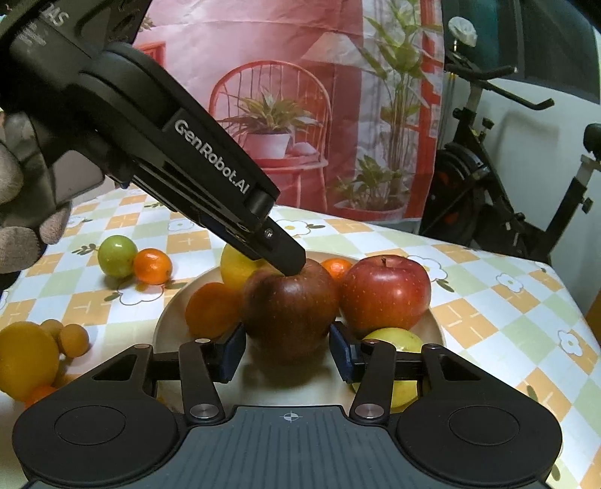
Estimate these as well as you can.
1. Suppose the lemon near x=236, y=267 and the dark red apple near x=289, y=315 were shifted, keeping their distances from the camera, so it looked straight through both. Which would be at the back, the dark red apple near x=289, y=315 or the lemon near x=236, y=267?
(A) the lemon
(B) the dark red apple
A
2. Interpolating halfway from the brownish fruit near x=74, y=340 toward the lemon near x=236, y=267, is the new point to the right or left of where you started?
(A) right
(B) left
A
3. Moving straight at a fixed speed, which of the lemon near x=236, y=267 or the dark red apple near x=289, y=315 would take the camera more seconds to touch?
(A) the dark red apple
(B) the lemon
B
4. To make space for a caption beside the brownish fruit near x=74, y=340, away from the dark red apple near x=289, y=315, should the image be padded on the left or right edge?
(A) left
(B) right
A
